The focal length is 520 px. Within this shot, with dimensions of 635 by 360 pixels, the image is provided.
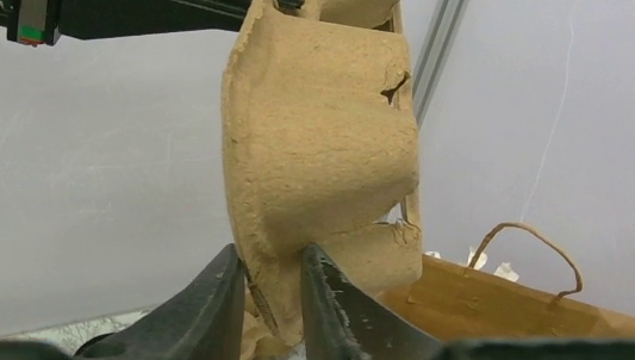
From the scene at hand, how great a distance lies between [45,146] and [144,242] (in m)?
0.207

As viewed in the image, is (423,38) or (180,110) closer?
(180,110)

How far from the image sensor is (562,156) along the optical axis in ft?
2.195

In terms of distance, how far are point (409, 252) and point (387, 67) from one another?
0.057 meters

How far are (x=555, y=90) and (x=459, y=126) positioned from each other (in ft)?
0.509

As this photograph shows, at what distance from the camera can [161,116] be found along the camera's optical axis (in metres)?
0.619

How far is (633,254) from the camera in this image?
2.013 feet

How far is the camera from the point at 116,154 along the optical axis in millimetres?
613

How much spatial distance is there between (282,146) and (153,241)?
25.01 inches

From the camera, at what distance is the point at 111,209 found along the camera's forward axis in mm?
652

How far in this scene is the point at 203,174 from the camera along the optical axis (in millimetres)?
701

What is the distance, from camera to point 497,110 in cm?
74.0

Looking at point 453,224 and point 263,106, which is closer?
point 263,106

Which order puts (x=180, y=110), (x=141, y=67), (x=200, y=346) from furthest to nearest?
(x=180, y=110), (x=141, y=67), (x=200, y=346)

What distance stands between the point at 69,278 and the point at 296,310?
63.0cm

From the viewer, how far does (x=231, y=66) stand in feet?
0.438

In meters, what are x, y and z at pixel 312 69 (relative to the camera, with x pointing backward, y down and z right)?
(-0.154, -0.033, -0.002)

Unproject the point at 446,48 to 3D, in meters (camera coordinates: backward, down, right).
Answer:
(-0.785, -0.195, 0.188)

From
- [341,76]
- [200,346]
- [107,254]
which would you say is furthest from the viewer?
[107,254]

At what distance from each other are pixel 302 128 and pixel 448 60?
71.1cm

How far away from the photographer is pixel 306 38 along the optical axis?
0.532ft

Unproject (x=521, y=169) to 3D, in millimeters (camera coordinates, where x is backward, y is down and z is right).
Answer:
(-719, -13, 272)
